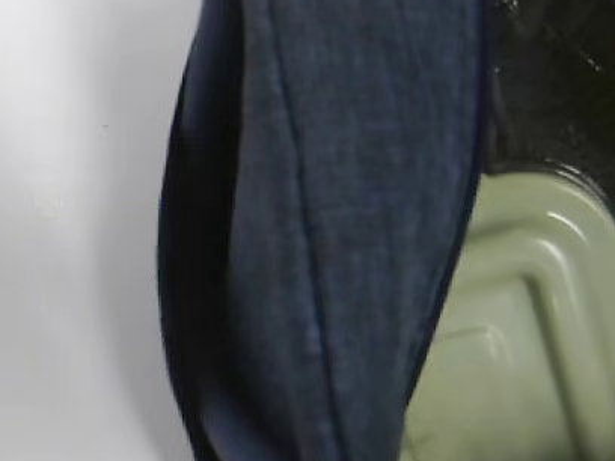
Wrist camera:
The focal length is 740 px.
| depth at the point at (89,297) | 0.34 metres |
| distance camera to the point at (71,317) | 0.34 metres |
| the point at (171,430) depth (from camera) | 0.34 metres |
